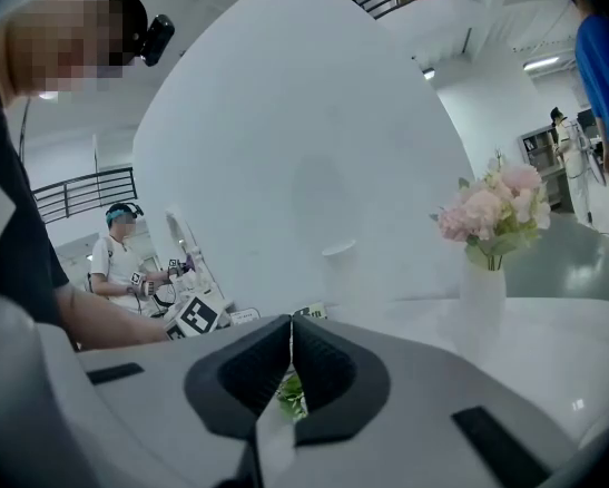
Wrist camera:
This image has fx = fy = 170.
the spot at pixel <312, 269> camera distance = 59.9cm.
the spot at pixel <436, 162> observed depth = 30.3cm.
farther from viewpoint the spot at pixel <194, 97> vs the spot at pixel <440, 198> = The spot at pixel <194, 97>.
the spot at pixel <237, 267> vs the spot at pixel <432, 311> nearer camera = The spot at pixel <432, 311>.
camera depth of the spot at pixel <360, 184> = 41.9cm.
